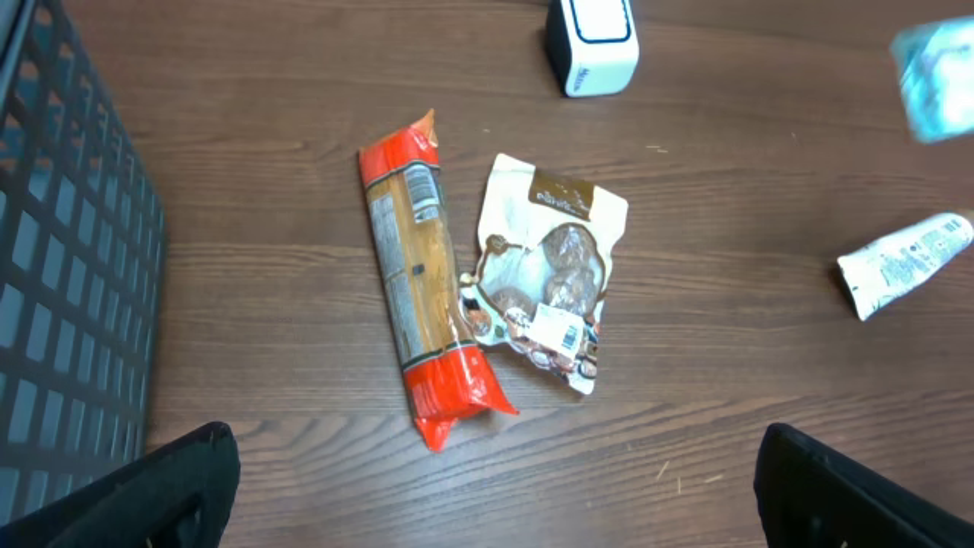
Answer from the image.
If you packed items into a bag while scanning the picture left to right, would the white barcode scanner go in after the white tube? no
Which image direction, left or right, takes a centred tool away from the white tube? left
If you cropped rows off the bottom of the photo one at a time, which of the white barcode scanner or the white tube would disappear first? the white tube
